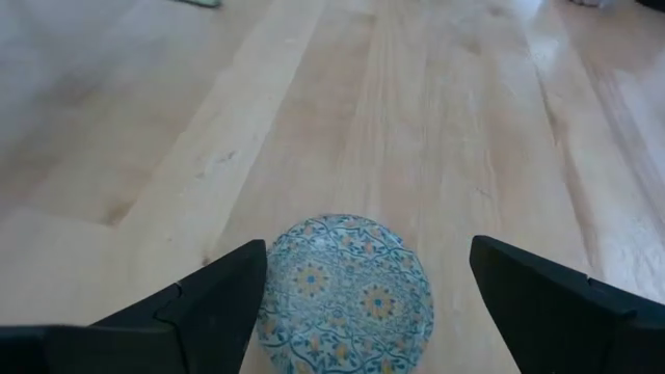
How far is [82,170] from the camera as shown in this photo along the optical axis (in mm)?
172

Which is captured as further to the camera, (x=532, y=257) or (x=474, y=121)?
(x=474, y=121)

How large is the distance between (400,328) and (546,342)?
0.045 metres

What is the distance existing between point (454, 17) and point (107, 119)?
0.306 m

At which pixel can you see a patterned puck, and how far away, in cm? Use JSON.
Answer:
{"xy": [345, 294], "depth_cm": 11.1}

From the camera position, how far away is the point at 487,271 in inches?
3.82

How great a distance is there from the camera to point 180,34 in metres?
0.250

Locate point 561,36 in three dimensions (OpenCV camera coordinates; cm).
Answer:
(22.3, -15.1, 32.7)

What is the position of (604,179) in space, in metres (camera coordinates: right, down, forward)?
(0.176, -0.007, 0.217)

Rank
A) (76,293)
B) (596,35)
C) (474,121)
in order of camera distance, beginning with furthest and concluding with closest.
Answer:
1. (596,35)
2. (474,121)
3. (76,293)

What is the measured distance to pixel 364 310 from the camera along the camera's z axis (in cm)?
10.9

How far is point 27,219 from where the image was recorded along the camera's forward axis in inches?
6.02

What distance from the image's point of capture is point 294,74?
23.9 centimetres

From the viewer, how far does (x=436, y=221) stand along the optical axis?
181mm

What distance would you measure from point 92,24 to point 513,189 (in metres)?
0.313

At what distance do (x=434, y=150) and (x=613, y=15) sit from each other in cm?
34.3

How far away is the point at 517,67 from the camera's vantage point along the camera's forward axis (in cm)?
28.4

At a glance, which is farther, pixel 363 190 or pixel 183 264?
pixel 363 190
